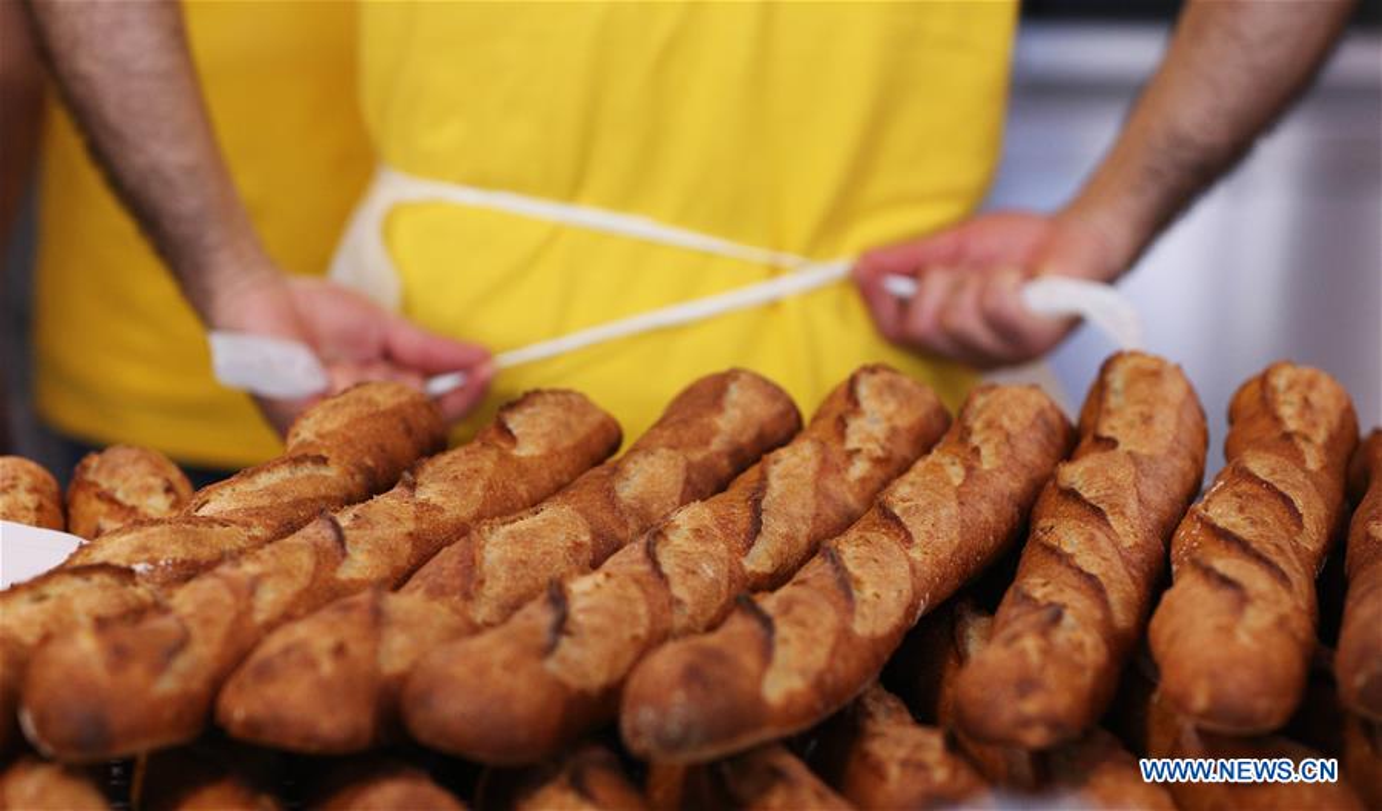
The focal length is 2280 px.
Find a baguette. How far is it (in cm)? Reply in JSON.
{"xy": [294, 581], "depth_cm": 98.3}
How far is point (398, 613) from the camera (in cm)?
95.3
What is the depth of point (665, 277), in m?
1.396
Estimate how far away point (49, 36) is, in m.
1.350
